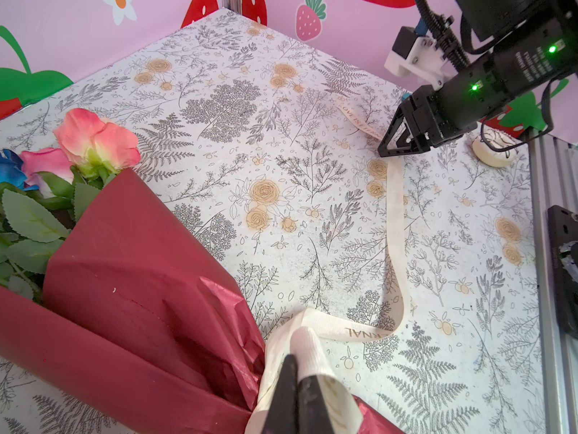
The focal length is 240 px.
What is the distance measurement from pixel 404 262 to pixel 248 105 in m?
0.331

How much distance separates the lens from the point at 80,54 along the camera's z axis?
1.339 feet

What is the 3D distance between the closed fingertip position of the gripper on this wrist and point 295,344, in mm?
8

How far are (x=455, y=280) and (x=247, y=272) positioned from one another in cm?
25.5

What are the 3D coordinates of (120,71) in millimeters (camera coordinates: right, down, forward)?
(-273, -220, 417)

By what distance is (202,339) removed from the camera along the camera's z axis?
18.3 cm

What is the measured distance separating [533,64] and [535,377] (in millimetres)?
296

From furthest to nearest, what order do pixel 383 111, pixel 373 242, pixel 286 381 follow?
pixel 383 111
pixel 373 242
pixel 286 381

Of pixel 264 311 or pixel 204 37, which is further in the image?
pixel 204 37

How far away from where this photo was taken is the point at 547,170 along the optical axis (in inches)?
16.72

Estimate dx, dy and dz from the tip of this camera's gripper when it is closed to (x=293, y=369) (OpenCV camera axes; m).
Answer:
(-0.002, -0.006, -0.011)

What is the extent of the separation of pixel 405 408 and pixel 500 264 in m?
0.226

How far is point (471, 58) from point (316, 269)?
334mm

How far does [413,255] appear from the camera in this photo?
11.85 inches

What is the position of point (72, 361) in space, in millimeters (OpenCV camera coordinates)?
(-141, 88, 161)

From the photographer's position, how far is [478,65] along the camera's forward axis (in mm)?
256

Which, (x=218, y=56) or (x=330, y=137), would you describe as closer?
(x=330, y=137)

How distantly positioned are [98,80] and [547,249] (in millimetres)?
713

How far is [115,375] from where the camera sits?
0.526 feet

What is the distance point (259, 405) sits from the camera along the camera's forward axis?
166 millimetres

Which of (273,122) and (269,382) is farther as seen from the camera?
(273,122)

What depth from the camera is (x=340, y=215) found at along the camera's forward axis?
320 mm

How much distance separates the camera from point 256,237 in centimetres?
28.9

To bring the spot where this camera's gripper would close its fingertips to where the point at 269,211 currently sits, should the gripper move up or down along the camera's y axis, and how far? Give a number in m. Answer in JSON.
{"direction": "up", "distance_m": 0.060}

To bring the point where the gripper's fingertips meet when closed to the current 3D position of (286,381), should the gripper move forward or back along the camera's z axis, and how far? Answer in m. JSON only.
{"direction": "back", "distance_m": 0.017}

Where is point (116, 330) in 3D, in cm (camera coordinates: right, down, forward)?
(-13.2, 8.2, 18.8)

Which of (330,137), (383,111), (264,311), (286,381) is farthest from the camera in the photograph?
(383,111)
